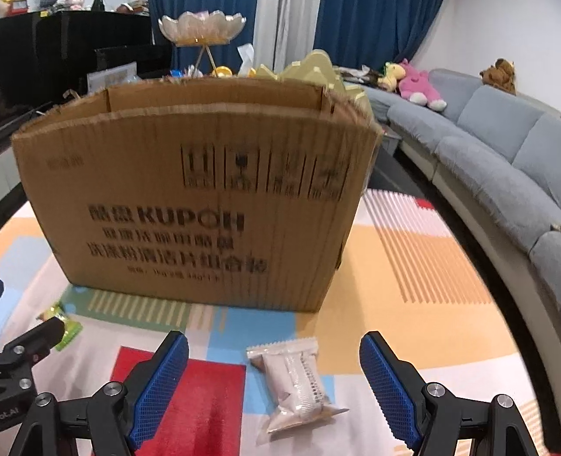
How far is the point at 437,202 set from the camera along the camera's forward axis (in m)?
1.246

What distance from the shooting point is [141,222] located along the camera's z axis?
15.2 centimetres

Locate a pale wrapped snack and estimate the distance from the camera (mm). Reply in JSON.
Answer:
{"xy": [294, 389], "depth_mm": 130}

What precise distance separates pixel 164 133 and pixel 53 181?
0.094 metres

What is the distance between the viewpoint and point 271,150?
0.420 feet

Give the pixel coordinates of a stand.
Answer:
(202, 29)

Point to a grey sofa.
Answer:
[510, 155]

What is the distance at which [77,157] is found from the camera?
12.3cm

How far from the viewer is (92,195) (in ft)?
0.456

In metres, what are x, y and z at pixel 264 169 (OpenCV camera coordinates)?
(-0.008, -0.030, 0.133)

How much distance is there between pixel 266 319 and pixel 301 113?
149 millimetres

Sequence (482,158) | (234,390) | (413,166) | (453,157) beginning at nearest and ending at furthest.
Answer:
(234,390), (482,158), (453,157), (413,166)

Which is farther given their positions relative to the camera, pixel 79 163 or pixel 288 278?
pixel 288 278

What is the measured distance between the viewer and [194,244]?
163 millimetres

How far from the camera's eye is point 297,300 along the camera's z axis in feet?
0.645

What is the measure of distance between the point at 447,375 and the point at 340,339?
0.331 feet

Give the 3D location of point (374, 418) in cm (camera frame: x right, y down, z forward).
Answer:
(6.5, 12.5, 13.9)

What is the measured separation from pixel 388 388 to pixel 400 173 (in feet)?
1.601

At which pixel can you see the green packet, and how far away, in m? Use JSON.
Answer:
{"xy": [71, 332], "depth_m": 0.154}

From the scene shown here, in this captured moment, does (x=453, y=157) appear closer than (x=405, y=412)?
No

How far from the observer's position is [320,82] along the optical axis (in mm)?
309
